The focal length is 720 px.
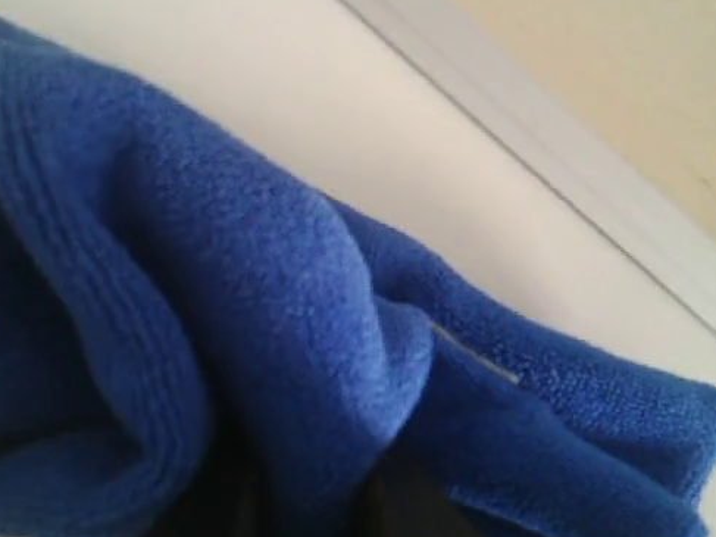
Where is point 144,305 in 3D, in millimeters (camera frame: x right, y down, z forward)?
(-26, 4, 86)

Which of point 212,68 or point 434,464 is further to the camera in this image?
point 212,68

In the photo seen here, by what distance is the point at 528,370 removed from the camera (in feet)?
0.37

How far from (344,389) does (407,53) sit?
3.14 inches

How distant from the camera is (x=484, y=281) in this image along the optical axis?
0.476 ft

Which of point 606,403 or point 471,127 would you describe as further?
point 471,127

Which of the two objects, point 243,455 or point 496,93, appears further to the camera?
point 496,93

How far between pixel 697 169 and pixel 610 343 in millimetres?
41

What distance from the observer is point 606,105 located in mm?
152

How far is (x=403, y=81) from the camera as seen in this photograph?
0.464ft

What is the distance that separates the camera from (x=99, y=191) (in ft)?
0.28

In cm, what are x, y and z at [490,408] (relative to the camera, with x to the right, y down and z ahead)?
(1.9, 2.0, 10.6)

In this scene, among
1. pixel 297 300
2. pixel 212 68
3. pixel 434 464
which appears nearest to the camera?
pixel 297 300

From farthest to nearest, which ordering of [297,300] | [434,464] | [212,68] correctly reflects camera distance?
[212,68] → [434,464] → [297,300]

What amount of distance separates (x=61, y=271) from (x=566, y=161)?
0.339 feet

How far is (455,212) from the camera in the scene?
0.14 metres

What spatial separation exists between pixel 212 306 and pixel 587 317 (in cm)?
9.1

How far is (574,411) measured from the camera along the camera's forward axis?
0.11 metres

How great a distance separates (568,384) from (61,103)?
0.266 feet

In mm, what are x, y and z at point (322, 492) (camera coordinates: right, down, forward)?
(-4, 27, 87)

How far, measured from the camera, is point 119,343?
3.35 inches

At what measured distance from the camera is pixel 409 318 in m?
0.10

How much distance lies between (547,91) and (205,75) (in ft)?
0.22
